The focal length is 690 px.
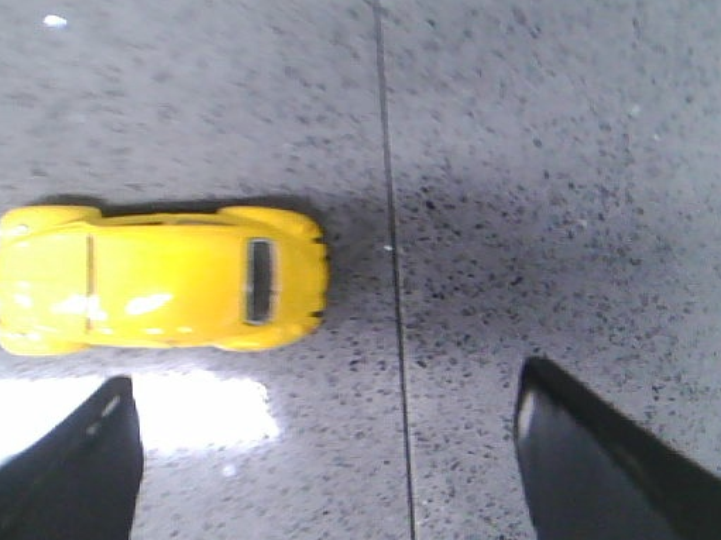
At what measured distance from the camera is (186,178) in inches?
9.25

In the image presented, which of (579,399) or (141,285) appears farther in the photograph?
(141,285)

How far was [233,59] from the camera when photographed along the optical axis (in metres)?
0.235

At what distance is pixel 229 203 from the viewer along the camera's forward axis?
0.777ft

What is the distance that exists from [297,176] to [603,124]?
4.33 inches

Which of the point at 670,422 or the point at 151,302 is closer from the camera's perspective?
the point at 151,302

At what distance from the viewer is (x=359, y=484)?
24.5 cm

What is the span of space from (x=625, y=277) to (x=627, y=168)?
1.51 inches

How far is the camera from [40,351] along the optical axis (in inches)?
8.43

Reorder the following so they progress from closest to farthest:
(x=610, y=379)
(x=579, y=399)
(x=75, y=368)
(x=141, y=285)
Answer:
(x=579, y=399) → (x=141, y=285) → (x=75, y=368) → (x=610, y=379)

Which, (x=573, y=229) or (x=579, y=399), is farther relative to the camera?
(x=573, y=229)

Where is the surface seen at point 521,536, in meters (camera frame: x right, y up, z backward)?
(0.055, -0.092, -0.252)

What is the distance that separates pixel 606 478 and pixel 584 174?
0.593 feet

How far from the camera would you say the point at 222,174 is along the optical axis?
0.775 feet

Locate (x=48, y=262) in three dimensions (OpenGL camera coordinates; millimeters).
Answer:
(-93, 2, -204)

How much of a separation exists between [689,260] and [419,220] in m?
0.097

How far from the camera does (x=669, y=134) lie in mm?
253

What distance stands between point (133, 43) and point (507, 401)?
179 millimetres

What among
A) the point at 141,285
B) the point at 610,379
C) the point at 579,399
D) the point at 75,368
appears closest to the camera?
the point at 579,399

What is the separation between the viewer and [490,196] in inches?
9.70

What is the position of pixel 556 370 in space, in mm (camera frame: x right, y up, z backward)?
(31, -16, -113)

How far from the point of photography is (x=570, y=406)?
0.323 ft

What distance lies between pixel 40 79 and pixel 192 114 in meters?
0.052
